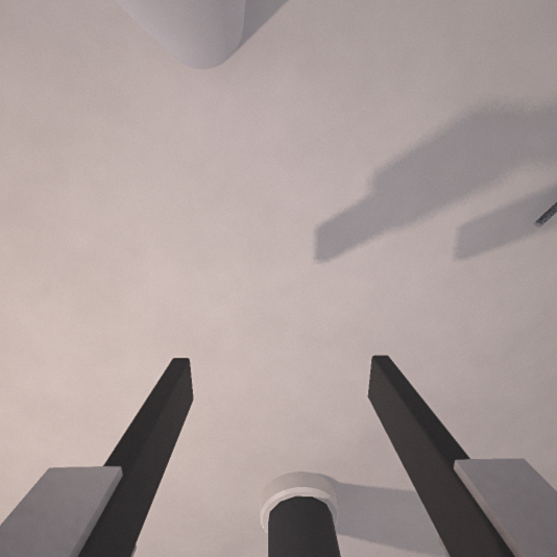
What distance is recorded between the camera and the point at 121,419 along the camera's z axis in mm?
274

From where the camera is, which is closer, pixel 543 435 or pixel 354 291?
pixel 354 291

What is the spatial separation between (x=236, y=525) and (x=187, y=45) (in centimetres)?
46.9

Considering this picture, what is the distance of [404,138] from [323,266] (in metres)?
0.12

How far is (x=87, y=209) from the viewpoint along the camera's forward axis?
0.21 m

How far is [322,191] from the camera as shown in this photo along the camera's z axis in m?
0.22

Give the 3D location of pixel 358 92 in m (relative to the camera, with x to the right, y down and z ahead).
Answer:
(0.060, -0.139, 0.197)

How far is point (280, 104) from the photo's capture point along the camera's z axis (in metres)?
0.20

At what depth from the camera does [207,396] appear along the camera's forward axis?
0.27 meters

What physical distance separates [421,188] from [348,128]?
0.254ft

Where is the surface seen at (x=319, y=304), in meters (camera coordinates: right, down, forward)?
(0.039, 0.023, 0.245)

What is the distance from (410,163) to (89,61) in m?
0.25

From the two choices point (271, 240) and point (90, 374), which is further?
point (90, 374)

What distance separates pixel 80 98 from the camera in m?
0.19

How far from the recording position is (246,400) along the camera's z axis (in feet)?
0.90

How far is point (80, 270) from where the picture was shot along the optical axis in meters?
0.23
